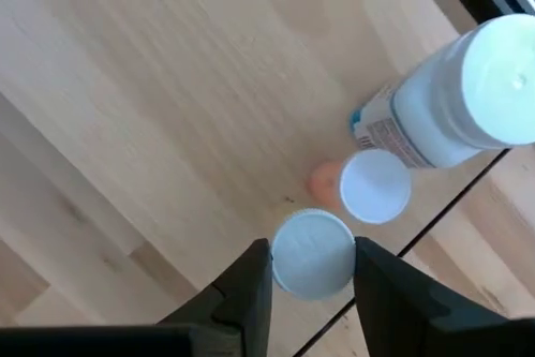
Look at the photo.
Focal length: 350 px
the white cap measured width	2.6 cm.
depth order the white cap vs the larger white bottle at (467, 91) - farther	The white cap.
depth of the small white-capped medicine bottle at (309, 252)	9.9 cm.
